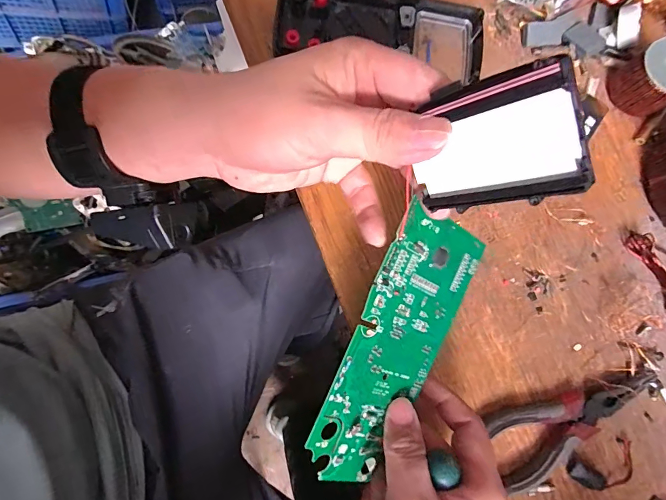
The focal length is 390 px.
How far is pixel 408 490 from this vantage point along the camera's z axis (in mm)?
193

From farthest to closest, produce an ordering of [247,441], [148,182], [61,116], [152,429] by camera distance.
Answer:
[247,441], [152,429], [148,182], [61,116]

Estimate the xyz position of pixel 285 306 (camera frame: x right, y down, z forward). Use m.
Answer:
(-0.059, 0.070, 0.483)

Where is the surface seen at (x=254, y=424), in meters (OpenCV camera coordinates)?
(-0.190, 0.423, 0.941)

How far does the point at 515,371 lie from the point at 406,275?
15.5 cm

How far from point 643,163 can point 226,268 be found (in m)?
0.428

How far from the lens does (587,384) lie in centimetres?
30.2

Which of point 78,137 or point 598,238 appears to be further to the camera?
point 598,238

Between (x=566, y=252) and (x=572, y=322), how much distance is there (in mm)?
58

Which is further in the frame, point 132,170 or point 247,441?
point 247,441

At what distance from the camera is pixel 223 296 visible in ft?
1.445

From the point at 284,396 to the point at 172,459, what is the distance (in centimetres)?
55.7

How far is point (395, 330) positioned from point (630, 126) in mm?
315

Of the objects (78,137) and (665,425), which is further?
(665,425)

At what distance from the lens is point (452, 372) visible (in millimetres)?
301

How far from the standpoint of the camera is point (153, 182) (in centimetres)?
24.2

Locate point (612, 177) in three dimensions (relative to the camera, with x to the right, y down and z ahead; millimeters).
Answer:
(248, -64, 344)

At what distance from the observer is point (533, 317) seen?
31.3cm

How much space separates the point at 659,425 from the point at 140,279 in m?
0.497

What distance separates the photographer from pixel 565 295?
31.8 centimetres

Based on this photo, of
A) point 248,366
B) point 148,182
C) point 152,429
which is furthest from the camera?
point 248,366

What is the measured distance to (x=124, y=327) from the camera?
41.5 centimetres

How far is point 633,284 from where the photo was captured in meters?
0.322
